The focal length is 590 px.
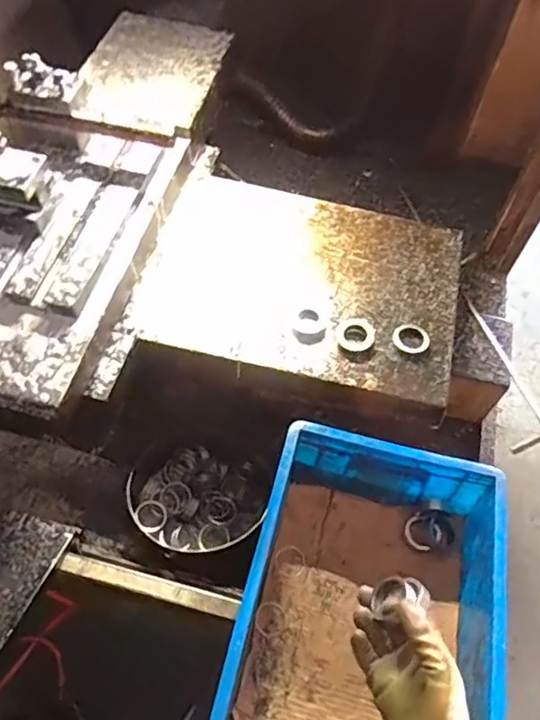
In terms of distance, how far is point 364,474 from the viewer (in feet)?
2.424

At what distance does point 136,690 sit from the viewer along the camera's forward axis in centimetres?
144.4

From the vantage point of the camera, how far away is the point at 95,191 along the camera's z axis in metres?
0.775

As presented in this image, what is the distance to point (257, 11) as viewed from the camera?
46.87 inches

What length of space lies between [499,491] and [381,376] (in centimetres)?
19.2

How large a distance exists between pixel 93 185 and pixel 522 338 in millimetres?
1435

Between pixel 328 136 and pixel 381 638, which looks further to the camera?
pixel 328 136

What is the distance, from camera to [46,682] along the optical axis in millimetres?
1116

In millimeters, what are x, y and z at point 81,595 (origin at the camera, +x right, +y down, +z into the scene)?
(-489, 611, 1516)

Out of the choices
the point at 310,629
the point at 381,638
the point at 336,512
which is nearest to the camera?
the point at 381,638

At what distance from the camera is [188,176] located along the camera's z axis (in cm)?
90.5

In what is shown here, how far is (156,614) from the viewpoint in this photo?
1.489 m

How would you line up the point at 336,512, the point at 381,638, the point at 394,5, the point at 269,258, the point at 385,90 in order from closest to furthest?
the point at 381,638
the point at 336,512
the point at 269,258
the point at 394,5
the point at 385,90

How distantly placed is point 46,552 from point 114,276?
1.139ft

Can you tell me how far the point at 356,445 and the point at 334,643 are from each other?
0.227 meters

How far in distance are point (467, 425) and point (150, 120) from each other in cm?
66.2

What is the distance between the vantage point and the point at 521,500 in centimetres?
151.1

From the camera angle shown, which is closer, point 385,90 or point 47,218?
point 47,218

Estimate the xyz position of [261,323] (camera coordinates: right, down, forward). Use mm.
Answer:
(-11, -48, 781)

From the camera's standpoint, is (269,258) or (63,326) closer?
(63,326)

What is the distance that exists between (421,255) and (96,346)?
1.550 feet

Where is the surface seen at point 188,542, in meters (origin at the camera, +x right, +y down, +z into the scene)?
(-0.113, 0.251, 0.806)

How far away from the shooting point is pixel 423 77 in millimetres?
1088
